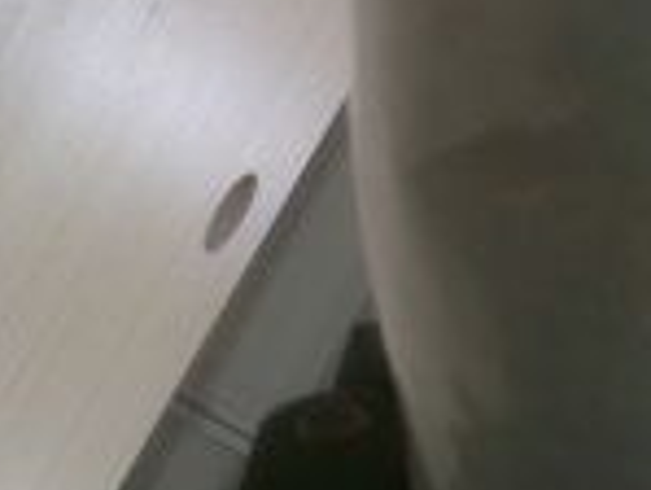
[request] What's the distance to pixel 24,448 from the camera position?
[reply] 46.0 cm
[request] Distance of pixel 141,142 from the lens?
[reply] 40.3 cm
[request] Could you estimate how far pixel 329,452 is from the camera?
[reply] 7.6 cm
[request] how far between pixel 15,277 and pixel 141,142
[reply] 7.3 cm
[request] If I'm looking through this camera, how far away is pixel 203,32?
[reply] 40.2 cm
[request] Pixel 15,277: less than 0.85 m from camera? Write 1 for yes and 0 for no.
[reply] 1
